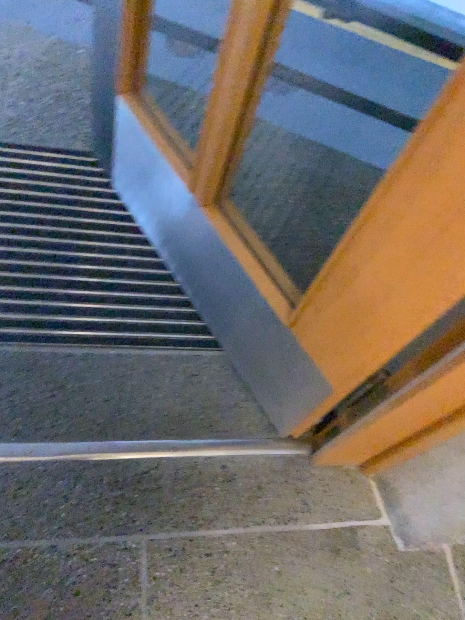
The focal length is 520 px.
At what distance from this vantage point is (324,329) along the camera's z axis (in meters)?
0.91

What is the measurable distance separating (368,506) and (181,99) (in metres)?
1.40

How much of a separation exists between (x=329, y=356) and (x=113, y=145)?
0.90m

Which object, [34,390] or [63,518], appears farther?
[34,390]

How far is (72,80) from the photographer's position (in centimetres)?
167

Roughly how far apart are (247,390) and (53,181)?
79 cm

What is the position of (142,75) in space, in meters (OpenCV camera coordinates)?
(-0.21, -0.55, 1.25)

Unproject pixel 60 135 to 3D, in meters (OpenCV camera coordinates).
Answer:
(-0.51, -0.50, 1.54)

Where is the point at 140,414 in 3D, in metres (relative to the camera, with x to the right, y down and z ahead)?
(-0.21, 0.25, 1.18)

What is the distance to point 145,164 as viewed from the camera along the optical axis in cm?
127

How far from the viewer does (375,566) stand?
1.12 meters

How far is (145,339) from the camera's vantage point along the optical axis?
4.16 feet

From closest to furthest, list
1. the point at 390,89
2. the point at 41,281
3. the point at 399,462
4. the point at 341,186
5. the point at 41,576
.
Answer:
the point at 41,576 < the point at 399,462 < the point at 41,281 < the point at 341,186 < the point at 390,89

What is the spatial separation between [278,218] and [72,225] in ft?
2.00

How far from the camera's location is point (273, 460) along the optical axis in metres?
1.19

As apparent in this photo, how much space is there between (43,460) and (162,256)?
1.86ft

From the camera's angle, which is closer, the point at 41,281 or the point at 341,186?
the point at 41,281

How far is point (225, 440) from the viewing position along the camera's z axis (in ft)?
3.91

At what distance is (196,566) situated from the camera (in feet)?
3.42

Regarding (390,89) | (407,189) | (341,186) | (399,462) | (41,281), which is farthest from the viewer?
(390,89)

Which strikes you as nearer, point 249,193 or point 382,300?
point 382,300

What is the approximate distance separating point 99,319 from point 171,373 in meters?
0.22

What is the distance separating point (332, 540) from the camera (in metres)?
1.13
